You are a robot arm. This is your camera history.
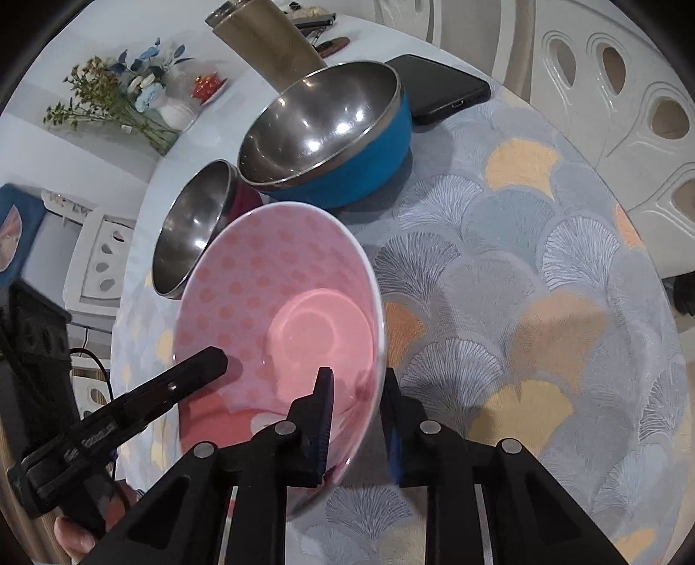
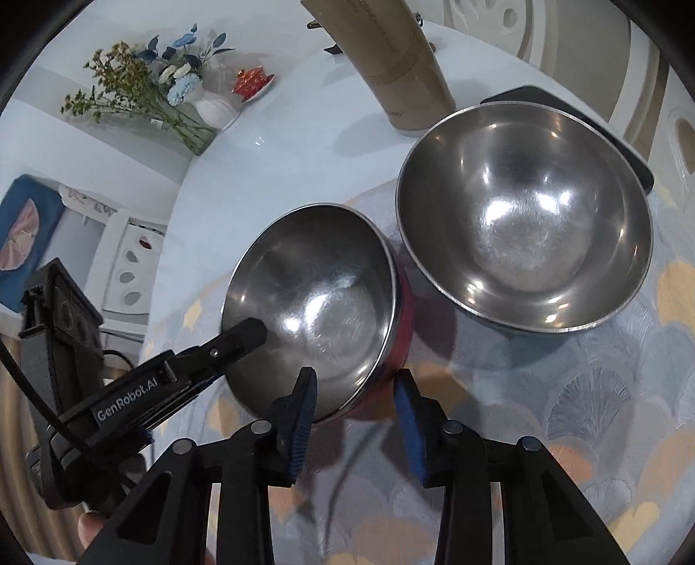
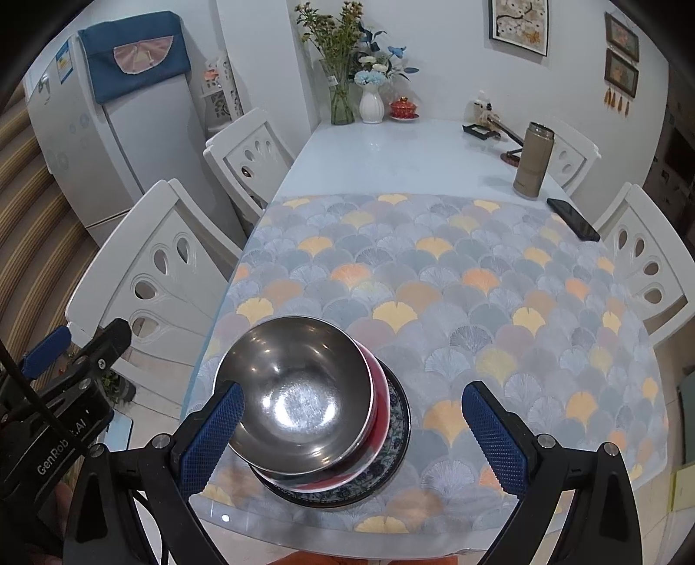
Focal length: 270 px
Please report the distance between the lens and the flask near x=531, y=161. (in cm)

Seen from the camera, the flask near x=531, y=161 lies at a depth of 40 cm.

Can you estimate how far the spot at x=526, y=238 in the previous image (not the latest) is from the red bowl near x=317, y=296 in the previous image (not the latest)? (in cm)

Between the red bowl near x=317, y=296 in the previous image (not the latest) and the spot at x=526, y=238 in the previous image (not the latest), the distance is 13 cm.

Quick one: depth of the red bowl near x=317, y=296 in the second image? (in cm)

The distance from the camera to the red bowl near x=317, y=296 in the second image is 17 cm.

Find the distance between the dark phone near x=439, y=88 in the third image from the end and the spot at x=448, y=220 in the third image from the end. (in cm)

Straight-line distance, the dark phone near x=439, y=88 in the third image from the end to the spot at x=448, y=220 in the third image from the end: 13 cm.

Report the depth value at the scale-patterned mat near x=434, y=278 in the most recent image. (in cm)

The scale-patterned mat near x=434, y=278 in the most recent image appears at a camera distance of 35 cm.

